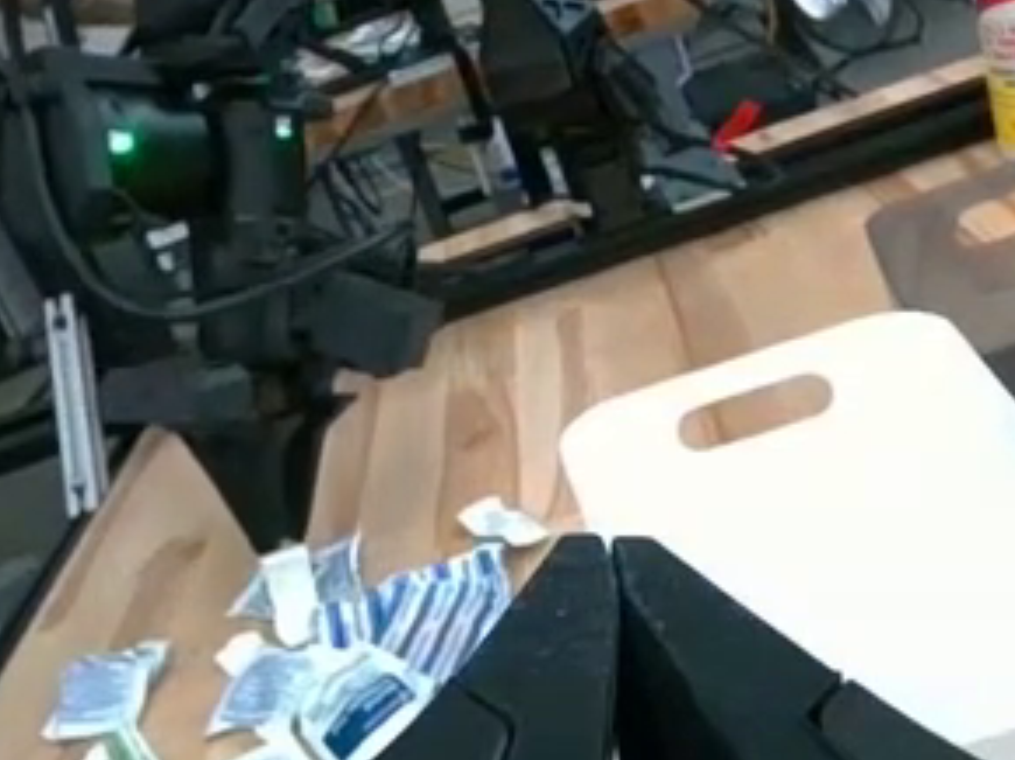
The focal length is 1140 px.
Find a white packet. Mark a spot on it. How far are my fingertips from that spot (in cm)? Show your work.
Where the fingertips would meet: pixel (631, 596), depth ≈ 10.9 cm
White packet: pixel (369, 695), depth ≈ 43.3 cm
Ahead = object depth - fingertip depth = 43.3 - 10.9 = 32.4 cm
Right of the fingertips ≈ -6.8 cm
Down from the fingertips ≈ 9.3 cm
Straight-line distance = sqrt(ahead^2 + right^2 + down^2) = sqrt(32.4^2 + (-6.8)^2 + 9.3^2) = 34.4 cm
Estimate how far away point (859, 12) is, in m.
3.70
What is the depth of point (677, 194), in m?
0.78
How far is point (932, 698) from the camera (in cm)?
34.5
